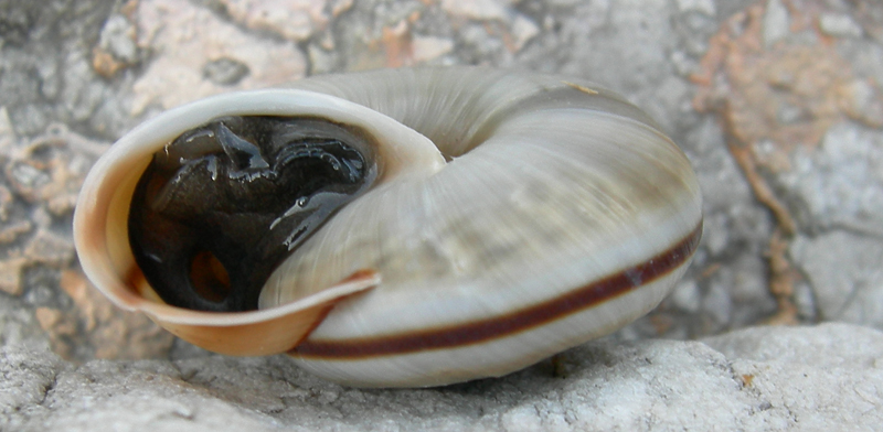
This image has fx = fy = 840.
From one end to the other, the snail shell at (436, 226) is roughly 2.7 cm.
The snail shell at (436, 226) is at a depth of 3.6 cm.
